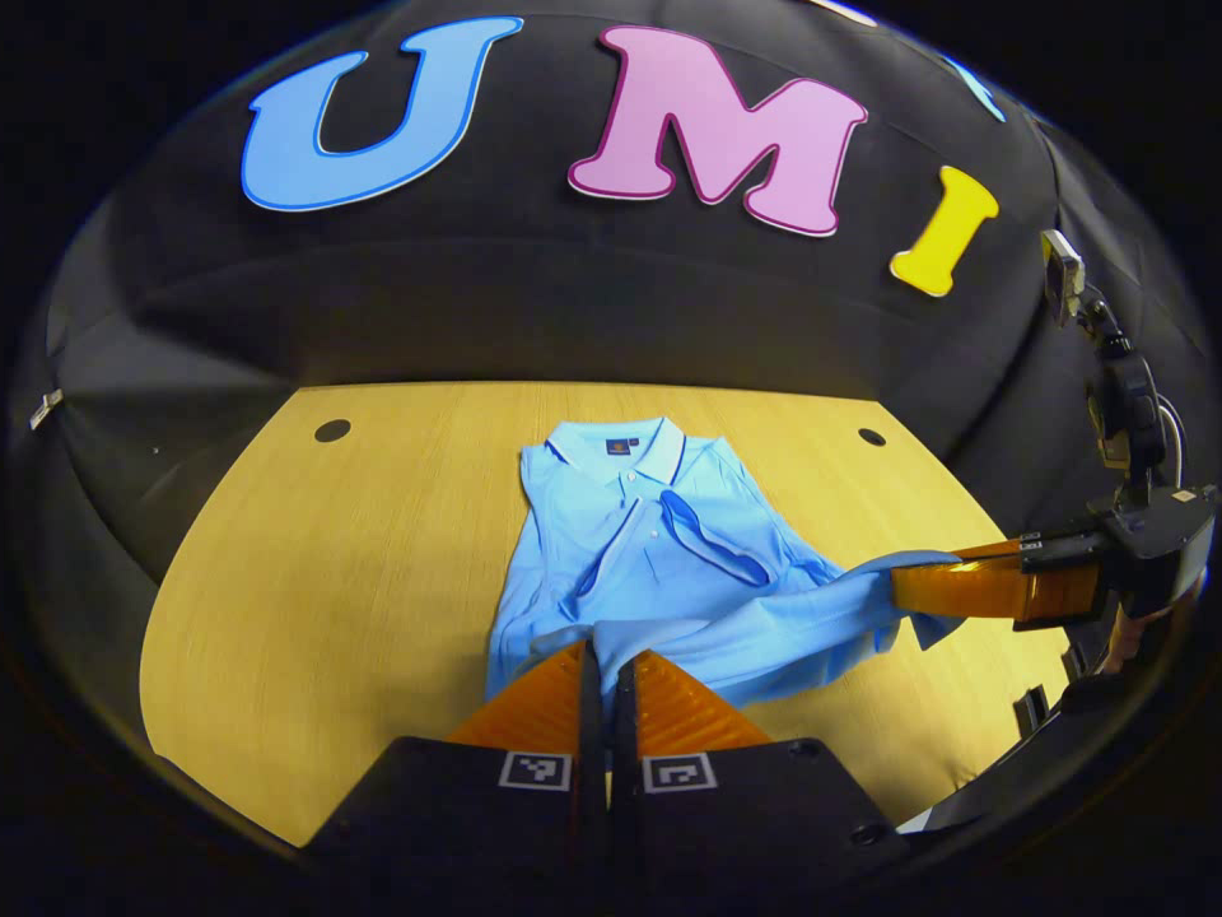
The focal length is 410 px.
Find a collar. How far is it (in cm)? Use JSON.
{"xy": [578, 437], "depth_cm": 45.8}
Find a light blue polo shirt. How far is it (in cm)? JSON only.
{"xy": [662, 564], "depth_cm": 34.3}
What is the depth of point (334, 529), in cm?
32.2
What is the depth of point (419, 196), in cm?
30.7
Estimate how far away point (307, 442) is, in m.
0.414
